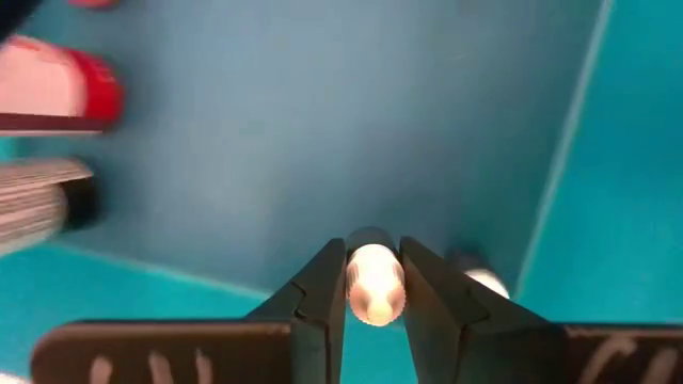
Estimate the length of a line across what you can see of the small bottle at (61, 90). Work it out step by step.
Physical size ≈ 3.1 cm
Endpoints: (61, 47), (61, 134)
Size in the image = 134 - 47 = 87 px
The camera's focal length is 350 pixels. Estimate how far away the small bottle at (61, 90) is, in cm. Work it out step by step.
Distance from the camera = focal length × physical size / size in the image = 350 × 3.1 / 87 = 12.5 cm
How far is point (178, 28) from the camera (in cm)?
14.0
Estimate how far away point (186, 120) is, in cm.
14.7
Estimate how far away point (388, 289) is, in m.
0.08
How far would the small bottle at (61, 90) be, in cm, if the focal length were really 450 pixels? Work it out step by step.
Distance from the camera = focal length × physical size / size in the image = 450 × 3.1 / 87 = 16.0 cm
